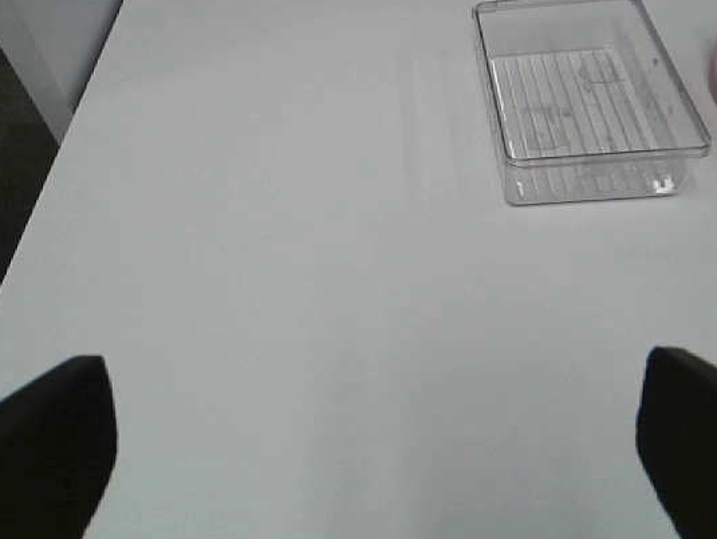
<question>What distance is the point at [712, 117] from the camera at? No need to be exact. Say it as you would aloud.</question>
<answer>Fifty centimetres.</answer>
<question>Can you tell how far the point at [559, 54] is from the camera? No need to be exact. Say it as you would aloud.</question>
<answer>Fifty-six centimetres.</answer>
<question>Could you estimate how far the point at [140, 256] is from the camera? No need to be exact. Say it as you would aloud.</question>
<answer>Forty-six centimetres.</answer>
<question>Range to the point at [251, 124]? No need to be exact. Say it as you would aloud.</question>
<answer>Fifty-four centimetres.</answer>
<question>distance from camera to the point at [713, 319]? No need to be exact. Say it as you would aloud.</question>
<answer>Forty centimetres.</answer>
